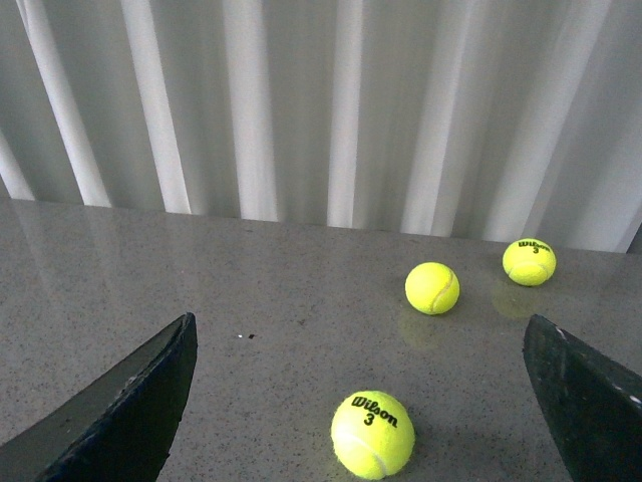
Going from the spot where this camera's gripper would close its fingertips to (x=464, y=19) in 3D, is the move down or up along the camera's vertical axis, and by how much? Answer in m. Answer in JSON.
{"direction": "up", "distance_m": 0.314}

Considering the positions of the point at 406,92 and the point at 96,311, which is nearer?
the point at 96,311

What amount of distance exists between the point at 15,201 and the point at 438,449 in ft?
2.705

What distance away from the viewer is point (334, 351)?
453mm

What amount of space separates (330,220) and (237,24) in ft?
1.086

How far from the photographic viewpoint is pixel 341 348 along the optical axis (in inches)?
18.03

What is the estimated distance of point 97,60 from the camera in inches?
24.11

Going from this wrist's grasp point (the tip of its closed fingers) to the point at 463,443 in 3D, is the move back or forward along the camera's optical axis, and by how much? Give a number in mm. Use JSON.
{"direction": "forward", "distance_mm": 261}

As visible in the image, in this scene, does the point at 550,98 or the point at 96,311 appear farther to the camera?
the point at 550,98

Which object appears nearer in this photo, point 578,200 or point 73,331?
point 73,331

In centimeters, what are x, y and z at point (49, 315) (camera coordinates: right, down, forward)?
(-33.2, 8.4, 48.5)

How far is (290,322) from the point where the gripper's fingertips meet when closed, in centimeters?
39.9

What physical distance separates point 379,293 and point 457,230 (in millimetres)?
231

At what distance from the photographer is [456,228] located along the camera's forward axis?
689mm

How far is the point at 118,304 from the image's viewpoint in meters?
0.506

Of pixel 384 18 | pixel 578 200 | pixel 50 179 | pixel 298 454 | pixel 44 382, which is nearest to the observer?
pixel 298 454

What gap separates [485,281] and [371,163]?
0.817ft

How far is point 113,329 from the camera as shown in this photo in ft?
1.535

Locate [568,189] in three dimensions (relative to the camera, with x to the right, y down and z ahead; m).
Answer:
(0.395, -0.092, 0.634)

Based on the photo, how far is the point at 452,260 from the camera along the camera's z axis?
25.01 inches

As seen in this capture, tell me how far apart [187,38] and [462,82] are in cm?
40.0

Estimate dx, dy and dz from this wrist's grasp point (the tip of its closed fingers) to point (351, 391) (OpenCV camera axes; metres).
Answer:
(0.023, 0.126, 0.306)

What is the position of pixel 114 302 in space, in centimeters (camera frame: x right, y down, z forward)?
(-26.4, 7.1, 51.0)

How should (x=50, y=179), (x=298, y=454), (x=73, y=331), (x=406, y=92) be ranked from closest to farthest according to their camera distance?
(x=298, y=454) → (x=73, y=331) → (x=406, y=92) → (x=50, y=179)

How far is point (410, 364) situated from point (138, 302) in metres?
0.345

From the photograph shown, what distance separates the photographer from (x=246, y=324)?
1.590ft

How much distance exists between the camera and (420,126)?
1.984 feet
